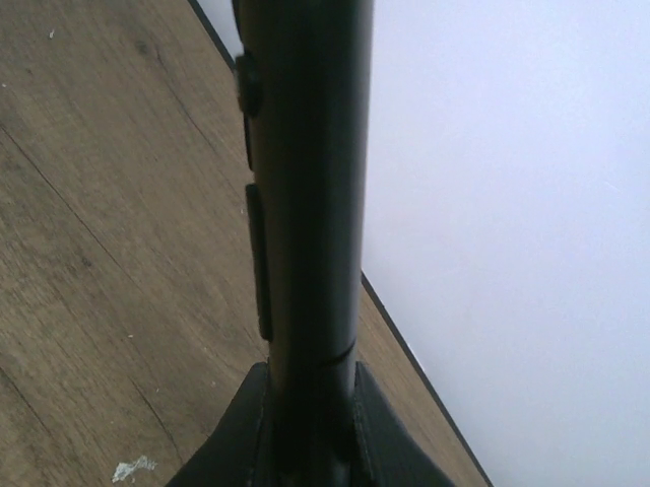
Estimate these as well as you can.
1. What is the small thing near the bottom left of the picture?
A small whitish scrap or bit of debris
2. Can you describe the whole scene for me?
A dark, upright bar-like object fills the middle of the view, with dark gripper-like parts at the bottom. Behind it is a brown wood-grain surface on the left and a plain pale surface on the upper right, meeting along a dark diagonal edge.
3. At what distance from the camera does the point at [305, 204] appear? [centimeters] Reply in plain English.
Roughly 5.2 cm.
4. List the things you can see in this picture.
A dark bar-like object, dark gripper parts, a brown wood-grain surface, a pale surface, a small whitish scrap
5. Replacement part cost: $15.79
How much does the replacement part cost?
$15.79
